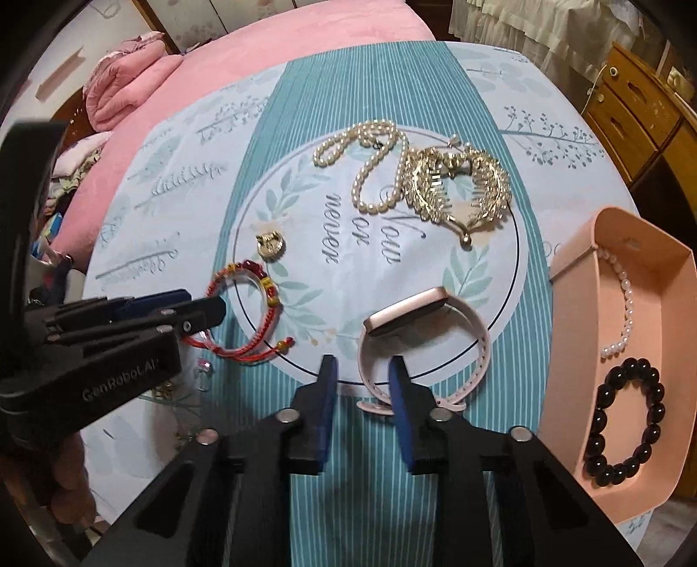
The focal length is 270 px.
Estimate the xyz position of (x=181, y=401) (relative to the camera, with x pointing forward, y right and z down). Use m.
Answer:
(0.153, -0.131, 0.074)

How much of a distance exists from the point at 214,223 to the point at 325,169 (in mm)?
100

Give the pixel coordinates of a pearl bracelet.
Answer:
(623, 305)

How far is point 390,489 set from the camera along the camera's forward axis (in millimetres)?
120

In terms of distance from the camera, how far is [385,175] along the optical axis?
173mm

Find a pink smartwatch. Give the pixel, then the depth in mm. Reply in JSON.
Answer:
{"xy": [418, 314], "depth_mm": 132}

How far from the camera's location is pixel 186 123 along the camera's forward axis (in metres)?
0.270

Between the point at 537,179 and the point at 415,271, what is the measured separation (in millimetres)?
126

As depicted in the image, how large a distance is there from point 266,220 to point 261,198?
0.024 m

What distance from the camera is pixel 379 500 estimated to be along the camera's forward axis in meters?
0.119

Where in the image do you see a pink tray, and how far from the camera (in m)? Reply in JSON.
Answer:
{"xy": [575, 314], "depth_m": 0.103}

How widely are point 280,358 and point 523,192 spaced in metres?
0.198

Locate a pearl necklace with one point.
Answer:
(362, 135)

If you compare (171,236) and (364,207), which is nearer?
(364,207)

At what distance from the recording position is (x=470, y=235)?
0.496ft

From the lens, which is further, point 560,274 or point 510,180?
point 510,180

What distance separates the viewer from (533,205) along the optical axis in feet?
0.490

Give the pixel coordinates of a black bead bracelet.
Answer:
(623, 423)

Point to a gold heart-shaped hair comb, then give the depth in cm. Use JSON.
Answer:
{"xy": [458, 187], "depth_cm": 16.1}

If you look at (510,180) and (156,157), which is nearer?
(510,180)

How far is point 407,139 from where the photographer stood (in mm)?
178

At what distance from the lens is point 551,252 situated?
13.9cm

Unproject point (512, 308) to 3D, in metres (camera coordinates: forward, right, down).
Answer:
(0.135, 0.087, 0.004)
